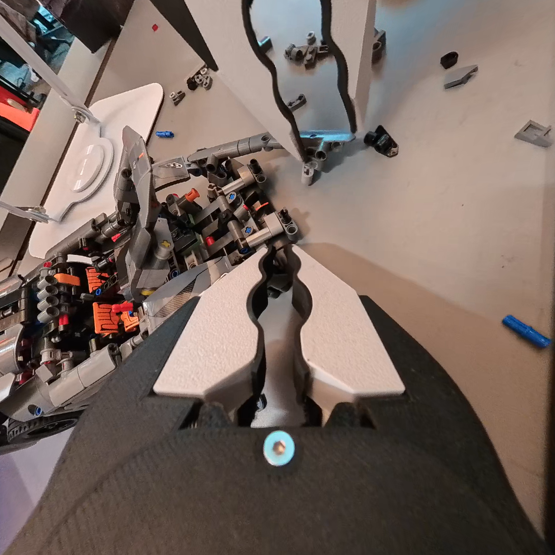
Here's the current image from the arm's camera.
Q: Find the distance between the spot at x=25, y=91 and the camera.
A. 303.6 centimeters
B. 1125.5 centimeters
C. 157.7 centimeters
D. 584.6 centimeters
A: A
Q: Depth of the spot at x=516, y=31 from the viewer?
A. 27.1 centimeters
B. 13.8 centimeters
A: B
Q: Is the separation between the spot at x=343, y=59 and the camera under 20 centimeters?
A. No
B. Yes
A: B
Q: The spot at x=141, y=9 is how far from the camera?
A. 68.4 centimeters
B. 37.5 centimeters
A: B
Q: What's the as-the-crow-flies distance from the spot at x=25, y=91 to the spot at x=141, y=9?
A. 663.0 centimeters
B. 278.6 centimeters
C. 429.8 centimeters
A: C
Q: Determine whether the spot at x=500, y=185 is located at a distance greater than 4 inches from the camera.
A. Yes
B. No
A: A
